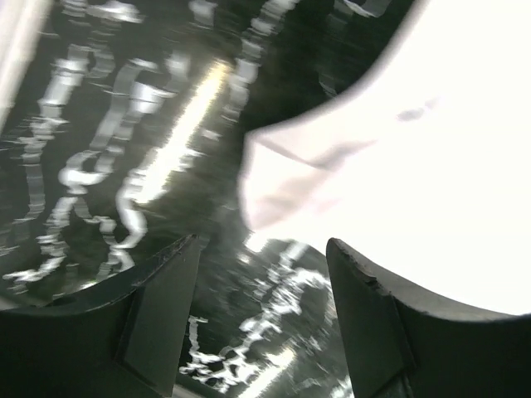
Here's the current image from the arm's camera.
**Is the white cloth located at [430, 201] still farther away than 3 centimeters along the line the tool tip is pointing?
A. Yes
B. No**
A

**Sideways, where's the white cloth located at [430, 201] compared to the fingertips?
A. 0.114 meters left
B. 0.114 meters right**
B

